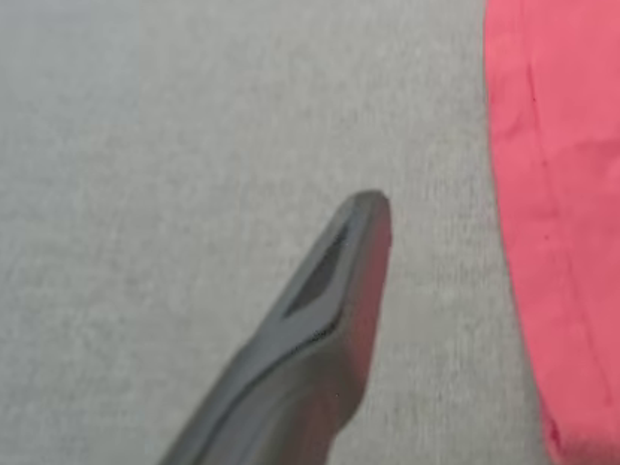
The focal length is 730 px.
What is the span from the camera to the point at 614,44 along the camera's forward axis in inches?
9.87

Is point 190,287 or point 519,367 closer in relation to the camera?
point 519,367

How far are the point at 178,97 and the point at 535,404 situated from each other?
17.0 cm

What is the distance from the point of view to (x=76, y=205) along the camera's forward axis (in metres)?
0.250

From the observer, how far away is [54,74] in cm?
30.7

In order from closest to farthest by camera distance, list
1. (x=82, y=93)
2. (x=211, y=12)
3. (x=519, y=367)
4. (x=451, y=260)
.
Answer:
(x=519, y=367)
(x=451, y=260)
(x=82, y=93)
(x=211, y=12)

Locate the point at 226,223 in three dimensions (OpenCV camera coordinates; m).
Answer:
(-0.023, -0.003, 0.232)

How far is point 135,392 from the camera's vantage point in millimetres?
202

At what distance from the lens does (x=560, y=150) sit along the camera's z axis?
220 millimetres

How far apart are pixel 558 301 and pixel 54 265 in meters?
0.141

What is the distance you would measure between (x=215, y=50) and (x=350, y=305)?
228mm

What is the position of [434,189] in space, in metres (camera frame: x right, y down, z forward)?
(0.037, -0.013, 0.225)

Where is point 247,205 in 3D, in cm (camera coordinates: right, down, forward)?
(-1.8, -0.9, 23.5)

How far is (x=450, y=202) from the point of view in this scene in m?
0.220

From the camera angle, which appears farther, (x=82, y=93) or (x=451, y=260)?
(x=82, y=93)

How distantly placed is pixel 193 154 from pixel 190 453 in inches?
7.40

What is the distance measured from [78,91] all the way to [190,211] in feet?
0.283

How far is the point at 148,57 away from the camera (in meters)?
0.303

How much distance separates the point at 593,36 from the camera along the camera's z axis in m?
0.255

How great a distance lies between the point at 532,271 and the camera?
0.639ft

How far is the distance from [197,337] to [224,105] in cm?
9.5

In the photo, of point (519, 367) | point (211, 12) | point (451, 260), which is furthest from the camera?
point (211, 12)
